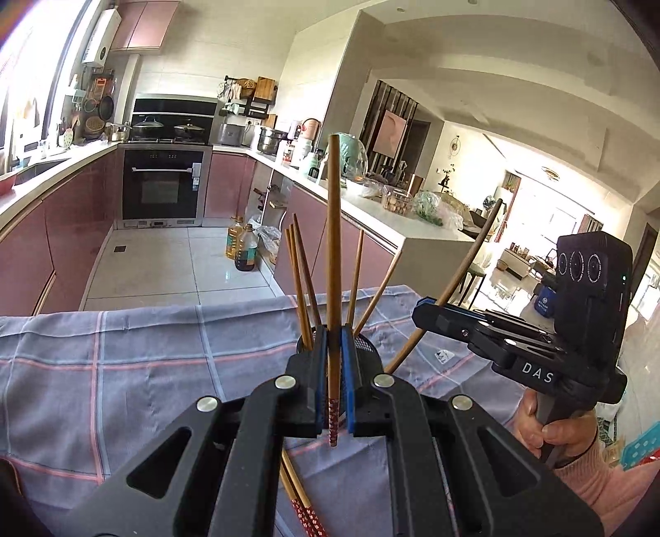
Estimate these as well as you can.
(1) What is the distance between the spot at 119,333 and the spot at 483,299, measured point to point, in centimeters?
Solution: 401 cm.
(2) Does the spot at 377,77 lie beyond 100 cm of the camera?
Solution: Yes.
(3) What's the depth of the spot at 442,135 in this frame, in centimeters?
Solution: 395 cm.
